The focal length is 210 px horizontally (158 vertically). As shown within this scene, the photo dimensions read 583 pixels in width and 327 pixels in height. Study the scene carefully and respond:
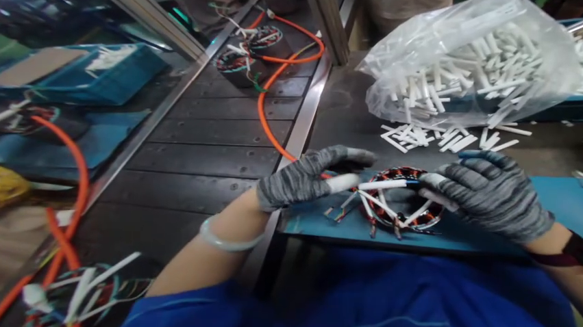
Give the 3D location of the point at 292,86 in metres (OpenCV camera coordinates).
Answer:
(0.006, -0.302, 0.640)

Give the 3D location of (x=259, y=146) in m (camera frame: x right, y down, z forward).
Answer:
(-0.072, -0.058, 0.572)

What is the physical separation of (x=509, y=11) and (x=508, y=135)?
28.4 cm

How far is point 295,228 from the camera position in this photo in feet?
1.361

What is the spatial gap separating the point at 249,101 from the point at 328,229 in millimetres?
513

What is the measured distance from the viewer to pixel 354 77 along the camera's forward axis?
1.810 ft

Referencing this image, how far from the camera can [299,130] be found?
0.539 meters

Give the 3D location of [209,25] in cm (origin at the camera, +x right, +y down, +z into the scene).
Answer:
(-47.3, -110.2, 141.3)

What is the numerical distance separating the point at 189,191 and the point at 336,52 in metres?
0.591

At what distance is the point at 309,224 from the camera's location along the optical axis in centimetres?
40.3

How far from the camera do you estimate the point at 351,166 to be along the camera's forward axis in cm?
32.4

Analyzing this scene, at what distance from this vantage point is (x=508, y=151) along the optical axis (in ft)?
0.994

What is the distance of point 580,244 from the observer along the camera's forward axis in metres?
0.147

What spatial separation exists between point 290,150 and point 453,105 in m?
0.365

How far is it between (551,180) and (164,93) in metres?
1.125

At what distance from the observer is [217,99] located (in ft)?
2.453

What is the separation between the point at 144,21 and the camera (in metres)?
0.761

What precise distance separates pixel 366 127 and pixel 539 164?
34.3 centimetres
